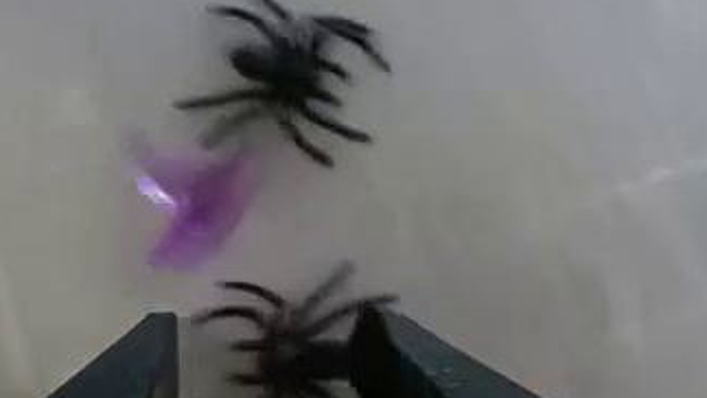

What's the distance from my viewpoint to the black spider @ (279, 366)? 111 millimetres
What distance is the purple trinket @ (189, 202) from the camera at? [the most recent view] 115 millimetres
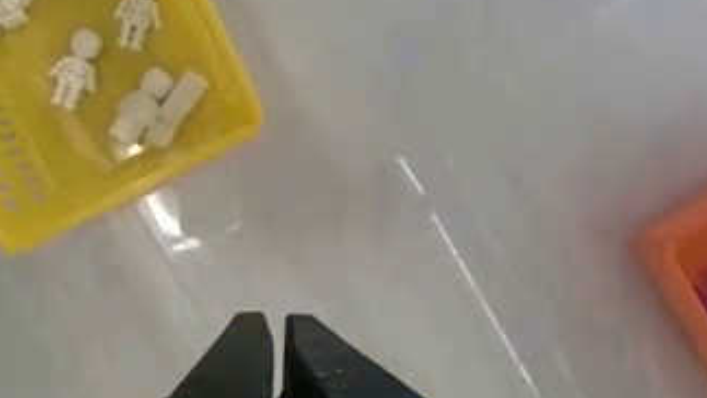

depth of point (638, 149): 325 millimetres
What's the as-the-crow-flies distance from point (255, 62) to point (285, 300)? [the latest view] 105 millimetres
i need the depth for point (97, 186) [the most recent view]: 288 millimetres
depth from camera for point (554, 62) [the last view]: 319 millimetres
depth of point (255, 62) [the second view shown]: 307 millimetres
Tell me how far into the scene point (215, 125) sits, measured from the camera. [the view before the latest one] 118 millimetres
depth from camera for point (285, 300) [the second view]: 315 millimetres
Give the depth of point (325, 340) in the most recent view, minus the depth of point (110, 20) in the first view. -25 millimetres
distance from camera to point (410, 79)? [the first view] 124 millimetres
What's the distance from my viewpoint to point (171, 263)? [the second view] 309 millimetres
